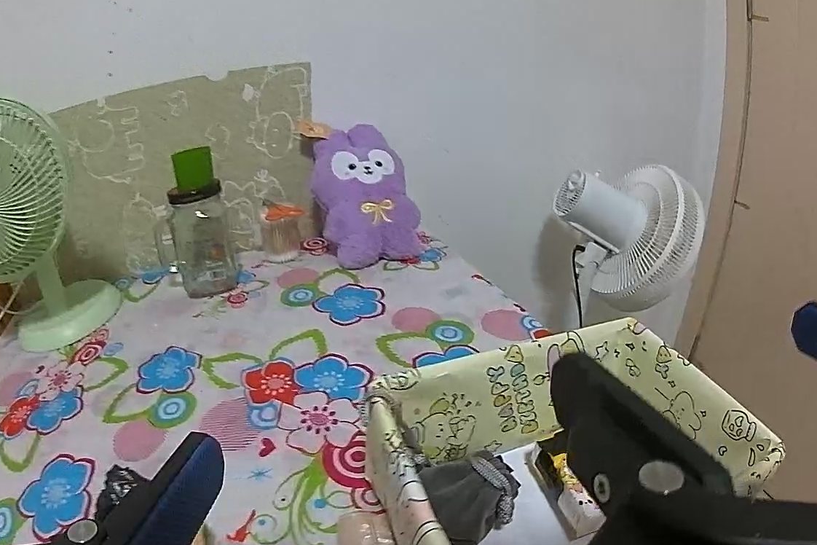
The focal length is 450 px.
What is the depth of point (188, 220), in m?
0.49
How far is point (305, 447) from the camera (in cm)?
32.7
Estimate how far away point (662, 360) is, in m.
0.26
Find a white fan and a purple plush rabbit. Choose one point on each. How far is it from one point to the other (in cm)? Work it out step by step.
White fan: pixel (646, 222), depth ~ 70.0 cm
Purple plush rabbit: pixel (359, 179), depth ~ 59.1 cm
Gap in the image plane ~ 48.9 cm
Depth gap = 70.0 - 59.1 = 10.9 cm
Straight-line distance = sqrt(gap in the image plane**2 + depth gap**2) = sqrt(48.9**2 + 10.9**2) = 50.1 cm
